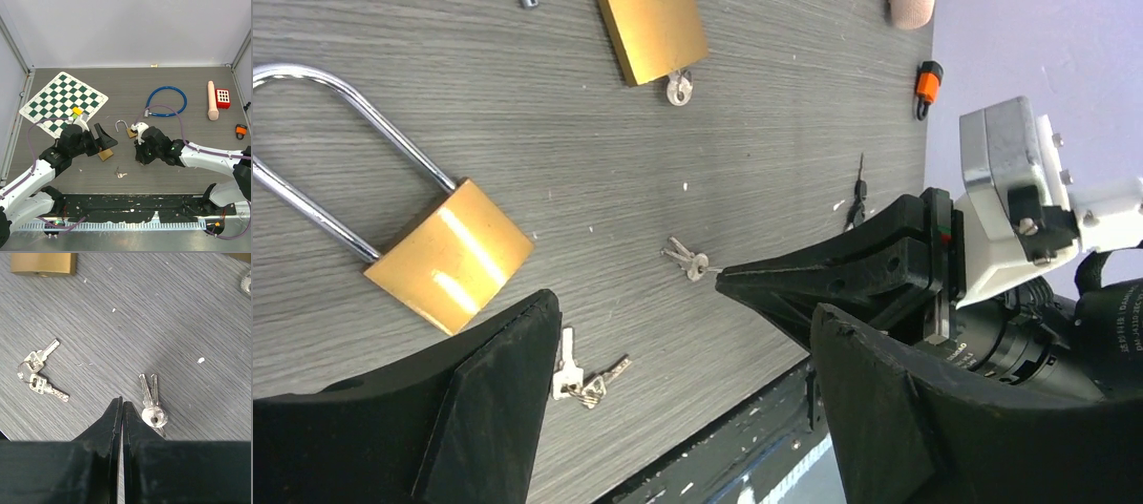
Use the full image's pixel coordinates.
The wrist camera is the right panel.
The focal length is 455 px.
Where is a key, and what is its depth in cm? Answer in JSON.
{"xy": [678, 90], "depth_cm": 28.5}
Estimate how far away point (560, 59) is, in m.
0.24
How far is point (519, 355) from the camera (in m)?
0.11
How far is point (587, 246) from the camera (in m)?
0.26
